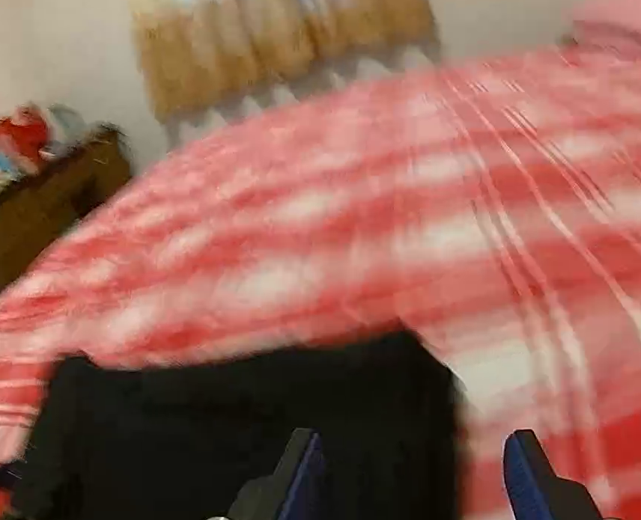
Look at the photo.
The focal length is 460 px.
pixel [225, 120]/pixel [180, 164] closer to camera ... Pixel [180, 164]
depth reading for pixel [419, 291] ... 28.8 centimeters
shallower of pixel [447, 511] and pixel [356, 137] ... Pixel [447, 511]
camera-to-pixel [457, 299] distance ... 26.4 centimeters
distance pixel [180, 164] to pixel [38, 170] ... 128.0 centimeters
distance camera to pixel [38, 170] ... 188.1 centimeters
